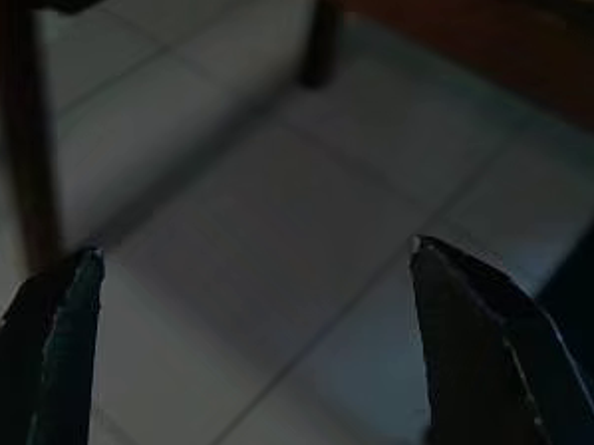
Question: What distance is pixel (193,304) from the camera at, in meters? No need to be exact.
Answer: ~1.01 m.

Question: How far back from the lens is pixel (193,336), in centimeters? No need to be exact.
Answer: ~98 cm.

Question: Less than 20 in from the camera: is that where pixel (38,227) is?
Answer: No.

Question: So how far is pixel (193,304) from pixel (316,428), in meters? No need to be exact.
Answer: ~0.21 m.

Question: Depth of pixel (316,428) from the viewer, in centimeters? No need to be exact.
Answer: ~93 cm.

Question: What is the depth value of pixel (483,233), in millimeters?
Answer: ~1132 mm.

